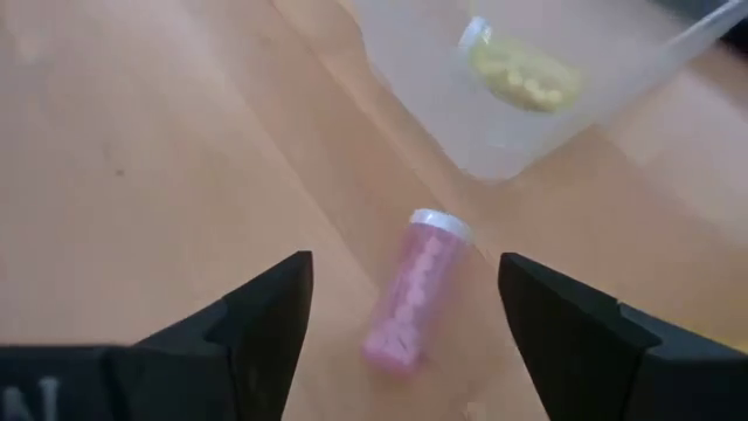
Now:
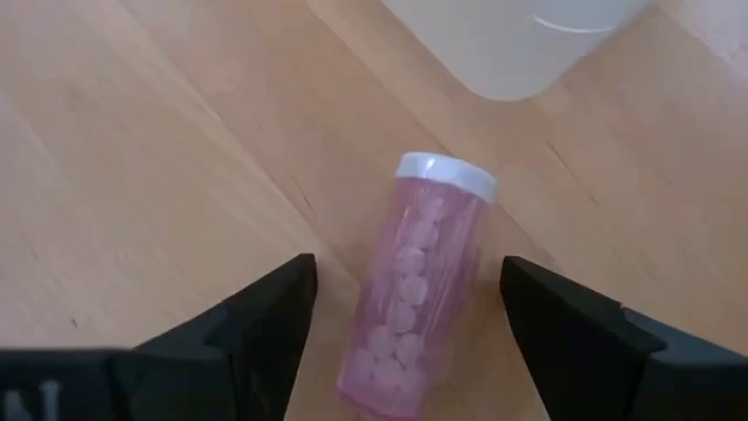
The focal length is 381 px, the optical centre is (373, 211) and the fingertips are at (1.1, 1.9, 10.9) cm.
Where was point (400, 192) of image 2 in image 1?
[411, 233]
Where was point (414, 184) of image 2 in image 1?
[420, 227]
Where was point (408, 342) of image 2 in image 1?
[408, 329]
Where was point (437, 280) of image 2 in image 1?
[431, 292]
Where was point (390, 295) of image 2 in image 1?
[399, 300]
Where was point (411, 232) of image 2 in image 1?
[417, 259]
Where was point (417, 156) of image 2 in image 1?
[424, 210]
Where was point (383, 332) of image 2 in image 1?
[392, 322]
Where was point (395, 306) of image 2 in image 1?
[402, 307]
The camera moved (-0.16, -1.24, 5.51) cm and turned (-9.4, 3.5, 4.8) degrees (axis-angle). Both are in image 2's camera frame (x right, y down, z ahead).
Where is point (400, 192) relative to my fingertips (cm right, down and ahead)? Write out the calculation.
Same point in image 1: (411, 233)
Lens distortion: small
Corrected for the turn = (411, 233) rotated by (9.4, -3.5, -4.8) degrees = (387, 168)
Disparity in y = 168 − 192 = -24 px
Pixels from centre = 168 − 211 = -43 px
Depth = (focal length × move down − pixels from centre × move ahead) / disparity = (381 × (-1.24) − (-43) × 5.51) / (-24) = (-472.44 − (-236.93)) / (-24) = -235.51 / (-24) = 9.8 cm
Right of the camera = (x − centre x) × depth / focal length = (400 − 373) × 9.8 / 381 = 0.7 cm
Down from the camera = (y − centre y) × depth / focal length = (192 − 211) × 9.8 / 381 = -0.5 cm
From the fingertips = (right, down, depth) − fingertips = (0.7, -0.5, 9.8) − (1.1, 1.9, 10.9) = (-0.4, -2.4, -1.1) cm
Between the fingers? no
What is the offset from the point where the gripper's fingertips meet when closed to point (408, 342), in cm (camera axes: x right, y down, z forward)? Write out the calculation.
Same point in image 1: (408, 329)
Lens distortion: small
Corrected for the turn = (408, 329) rotated by (9.4, -3.5, -4.8) degrees = (391, 261)
Disparity in y = 261 − 342 = -81 px
Pixels from centre = 261 − 211 = 50 px
Depth = (focal length × move down − pixels from centre × move ahead) / disparity = (381 × (-1.24) − 50 × 5.51) / (-81) = (-472.44 − 275.5) / (-81) = -747.94 / (-81) = 9.2 cm
Right of the camera = (x − centre x) × depth / focal length = (408 − 373) × 9.2 / 381 = 0.8 cm
Down from the camera = (y − centre y) × depth / focal length = (342 − 211) × 9.2 / 381 = 3.2 cm
From the fingertips = (right, down, depth) − fingertips = (0.8, 3.2, 9.2) − (1.1, 1.9, 10.9) = (-0.3, 1.3, -1.7) cm
Between the fingers? yes
